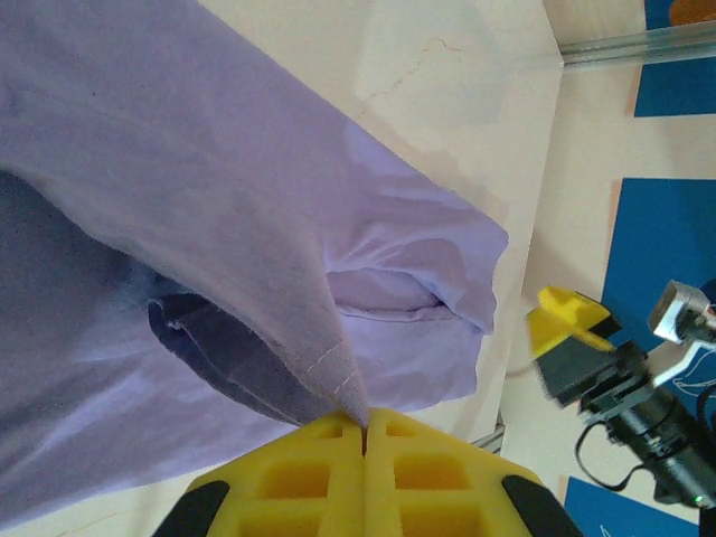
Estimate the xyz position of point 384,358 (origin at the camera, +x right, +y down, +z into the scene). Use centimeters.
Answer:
(2.5, 9.0, 43.7)

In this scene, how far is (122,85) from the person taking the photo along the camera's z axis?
0.676 ft

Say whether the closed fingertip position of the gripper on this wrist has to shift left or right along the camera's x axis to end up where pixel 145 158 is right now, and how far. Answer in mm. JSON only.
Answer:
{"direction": "left", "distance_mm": 96}

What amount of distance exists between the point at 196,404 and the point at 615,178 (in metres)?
0.80

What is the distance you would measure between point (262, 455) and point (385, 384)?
38.5cm

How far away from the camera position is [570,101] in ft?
2.77

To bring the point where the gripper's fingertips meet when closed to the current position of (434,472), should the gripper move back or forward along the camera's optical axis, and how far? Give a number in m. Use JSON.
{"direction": "back", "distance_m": 0.021}

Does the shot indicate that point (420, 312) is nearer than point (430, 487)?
No

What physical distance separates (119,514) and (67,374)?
0.297 ft

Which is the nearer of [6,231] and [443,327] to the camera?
[6,231]

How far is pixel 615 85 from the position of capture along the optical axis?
0.80 m

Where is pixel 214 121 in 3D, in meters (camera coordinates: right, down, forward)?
(-0.081, -0.082, 0.246)

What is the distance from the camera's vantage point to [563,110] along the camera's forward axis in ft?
2.79

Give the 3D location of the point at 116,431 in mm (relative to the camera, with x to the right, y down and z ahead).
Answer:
(-128, 86, 231)

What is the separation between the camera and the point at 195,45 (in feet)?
0.77

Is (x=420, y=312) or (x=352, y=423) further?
(x=420, y=312)

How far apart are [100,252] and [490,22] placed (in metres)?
0.52

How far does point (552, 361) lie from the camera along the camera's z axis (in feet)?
1.14

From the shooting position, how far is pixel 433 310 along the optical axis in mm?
499

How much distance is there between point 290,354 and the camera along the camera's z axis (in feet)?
0.32

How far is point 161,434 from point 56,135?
0.17 m

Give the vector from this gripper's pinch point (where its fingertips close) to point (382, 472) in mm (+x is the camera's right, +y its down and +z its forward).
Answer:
(2, -4, -27)

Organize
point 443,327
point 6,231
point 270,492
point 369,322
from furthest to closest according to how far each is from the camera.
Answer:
point 443,327
point 369,322
point 6,231
point 270,492

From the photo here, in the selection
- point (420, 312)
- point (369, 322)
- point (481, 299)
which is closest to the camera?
point (369, 322)

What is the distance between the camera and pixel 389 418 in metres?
0.09

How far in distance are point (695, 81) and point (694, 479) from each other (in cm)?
69.2

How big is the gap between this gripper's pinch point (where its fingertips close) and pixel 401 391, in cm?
39.1
